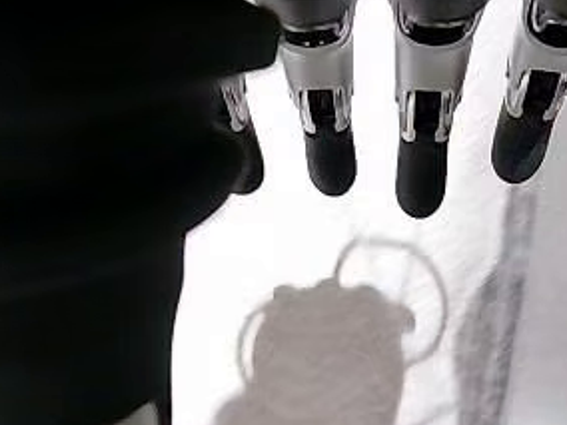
Please tell me the depth of the surface at (x=146, y=418) as seen from the camera.
6.7 cm
Report the depth value at the surface at (x=530, y=52).
13.4 cm
Give me the range from the camera to the surface at (x=140, y=422).
6.6 cm
Looking at this photo, is the surface at (x=542, y=126) farther from the camera than the surface at (x=248, y=144)? (Y/N)
N
